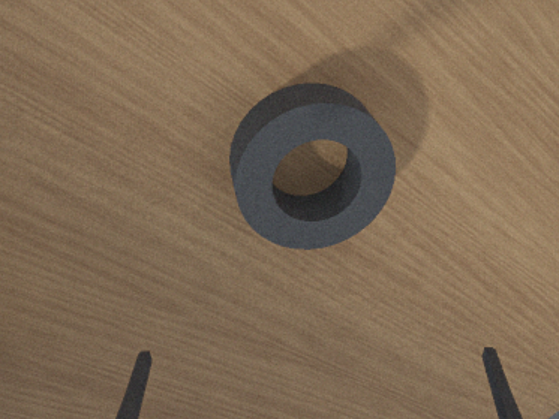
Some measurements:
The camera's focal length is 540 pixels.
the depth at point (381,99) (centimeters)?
19.8 cm
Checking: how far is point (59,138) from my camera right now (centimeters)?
18.5 cm
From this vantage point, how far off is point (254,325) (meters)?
0.245 m
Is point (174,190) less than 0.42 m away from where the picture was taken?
yes
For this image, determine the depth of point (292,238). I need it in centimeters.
19.9 cm
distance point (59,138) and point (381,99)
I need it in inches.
4.4 in
